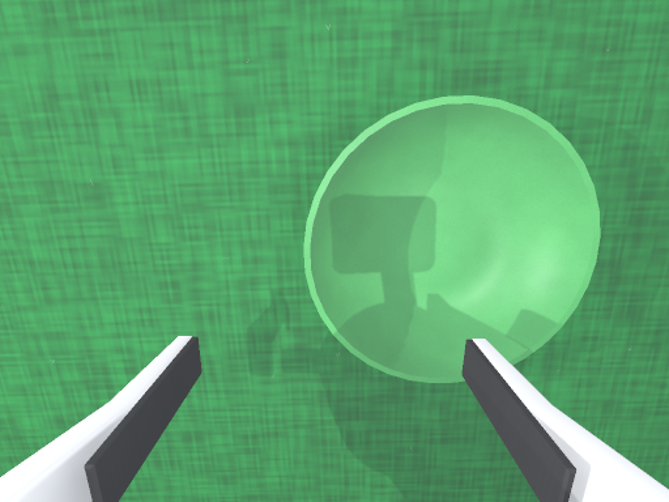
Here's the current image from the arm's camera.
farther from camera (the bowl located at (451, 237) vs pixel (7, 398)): Pixel (7, 398).
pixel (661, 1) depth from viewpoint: 15.2 centimetres.
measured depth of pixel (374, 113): 16.5 centimetres.
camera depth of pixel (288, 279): 18.6 centimetres.
